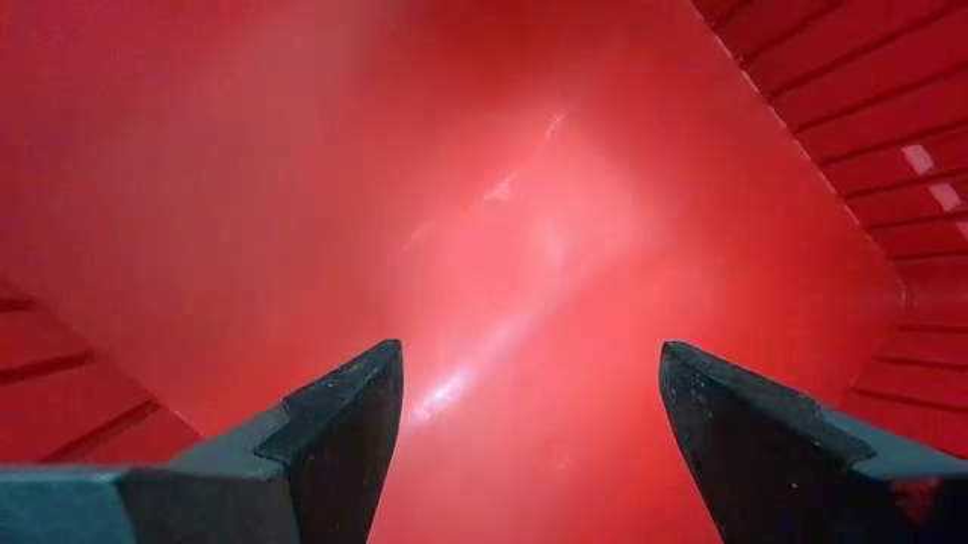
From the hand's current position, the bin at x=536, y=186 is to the right.
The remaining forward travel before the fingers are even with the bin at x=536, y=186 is 0.155 m.
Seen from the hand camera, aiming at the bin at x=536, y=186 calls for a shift up.
